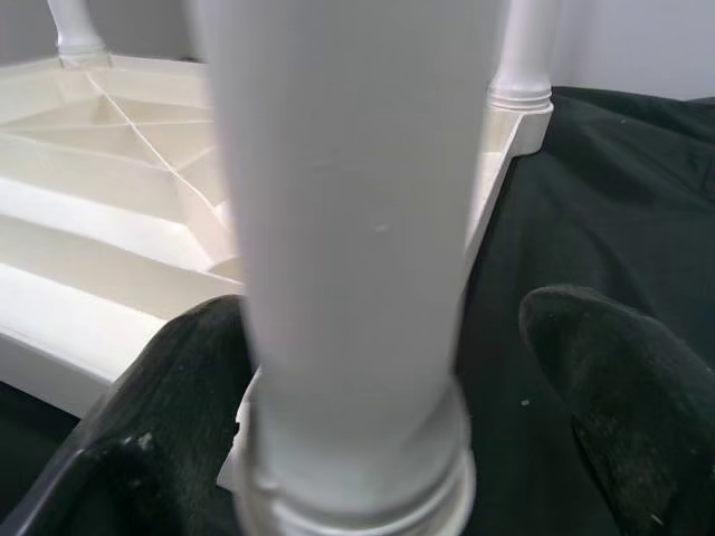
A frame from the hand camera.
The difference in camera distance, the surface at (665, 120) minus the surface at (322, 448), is 288 millimeters.
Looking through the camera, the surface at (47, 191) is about 263 millimeters away.
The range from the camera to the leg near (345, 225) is 53 millimeters.
